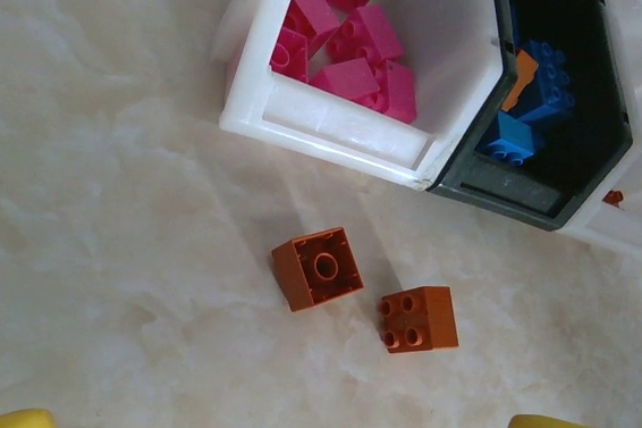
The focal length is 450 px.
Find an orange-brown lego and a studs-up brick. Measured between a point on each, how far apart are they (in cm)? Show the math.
Orange-brown lego: pixel (315, 269), depth ≈ 20.3 cm
Studs-up brick: pixel (366, 35), depth ≈ 24.1 cm
Offset in the image plane ≈ 13.1 cm
Depth offset = 24.1 - 20.3 = 3.8 cm
Distance = √(offset in the image plane² + depth offset²) = √(13.1² + 3.8²) = 13.6 cm
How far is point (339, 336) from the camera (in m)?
0.23
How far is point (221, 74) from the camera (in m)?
0.23
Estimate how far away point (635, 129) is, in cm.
26.9
